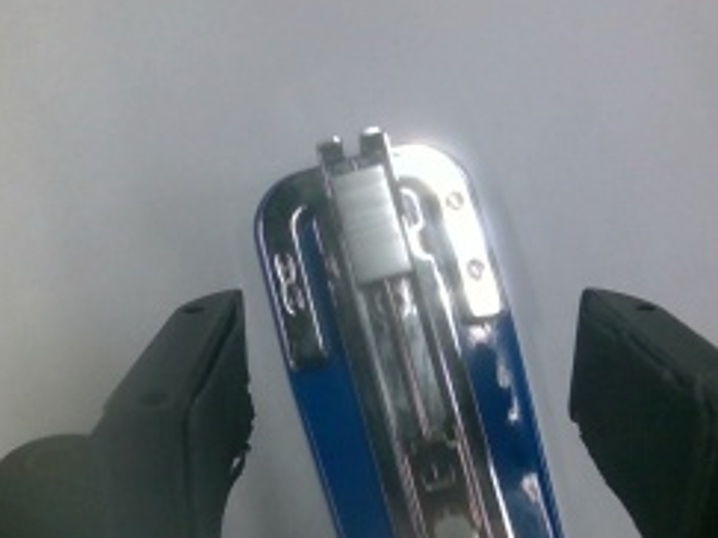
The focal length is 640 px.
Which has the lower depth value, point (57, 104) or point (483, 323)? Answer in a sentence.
Between point (483, 323) and point (57, 104), the nearer to the camera turns out to be point (483, 323).
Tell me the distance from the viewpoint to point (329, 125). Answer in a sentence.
From the lens, point (329, 125) is about 177 millimetres away.
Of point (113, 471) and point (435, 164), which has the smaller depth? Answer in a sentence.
Between point (113, 471) and point (435, 164), the one closer to the camera is point (113, 471).
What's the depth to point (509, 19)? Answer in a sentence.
The camera is separated from point (509, 19) by 180 millimetres.
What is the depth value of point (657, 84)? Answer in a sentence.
Seen from the camera, point (657, 84) lies at a depth of 174 millimetres.
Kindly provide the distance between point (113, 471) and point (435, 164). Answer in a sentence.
Measured in 3D, the distance from point (113, 471) to point (435, 164) is 111 millimetres.
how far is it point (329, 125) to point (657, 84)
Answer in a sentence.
The actual distance between point (329, 125) and point (657, 84) is close to 88 millimetres.
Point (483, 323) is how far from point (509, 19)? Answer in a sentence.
Measured point to point, point (509, 19) and point (483, 323) are 88 millimetres apart.
